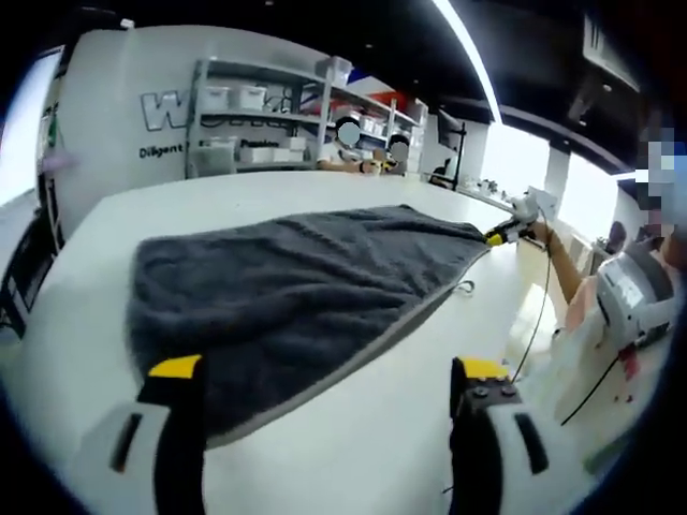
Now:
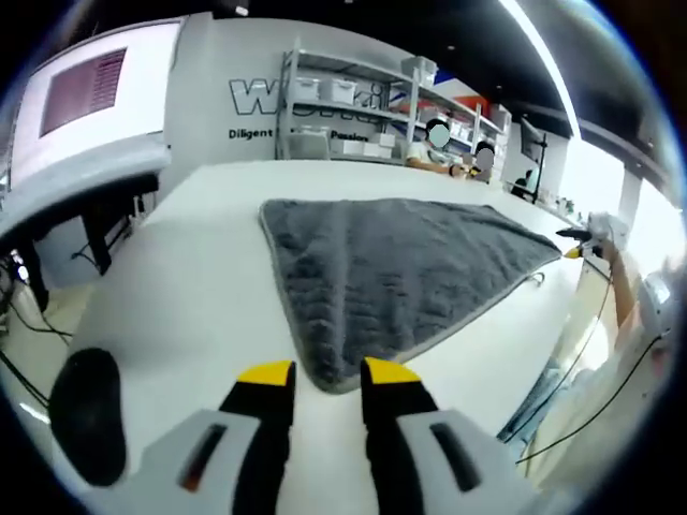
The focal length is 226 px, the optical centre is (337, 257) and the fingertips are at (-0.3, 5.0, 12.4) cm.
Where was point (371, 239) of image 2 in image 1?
[247, 281]
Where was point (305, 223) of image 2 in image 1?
[171, 269]
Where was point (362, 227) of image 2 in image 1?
[237, 266]
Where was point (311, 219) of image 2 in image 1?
[180, 262]
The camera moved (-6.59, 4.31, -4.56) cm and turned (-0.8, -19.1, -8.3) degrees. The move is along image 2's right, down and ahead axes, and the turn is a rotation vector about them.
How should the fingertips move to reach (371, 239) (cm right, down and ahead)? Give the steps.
In image 1: (247, 281)
Lens distortion: too large to triangulate
Depth by eye: about 29.3 cm
Right of the camera = (x - centre x) * depth / focal length = (371 - 337) * 29.3 / 226 = 4.4 cm
Down from the camera = (y - centre y) * depth / focal length = (239 - 257) * 29.3 / 226 = -2.3 cm
Offset = (right, down, depth) - fingertips = (4.4, -2.3, 29.3) - (-0.3, 5.0, 12.4) = (4.7, -7.3, 16.9) cm
Is that point where the fingertips would close? no
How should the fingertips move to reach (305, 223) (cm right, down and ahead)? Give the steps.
In image 1: (171, 269)
Lens distortion: too large to triangulate
Depth by eye: about 31.0 cm
Right of the camera: about -4.5 cm
Down from the camera: about -4.8 cm
Offset = (right, down, depth) - fingertips = (-4.5, -4.8, 31.0) - (-0.3, 5.0, 12.4) = (-4.2, -9.8, 18.6) cm
Is that point where the fingertips would close? no
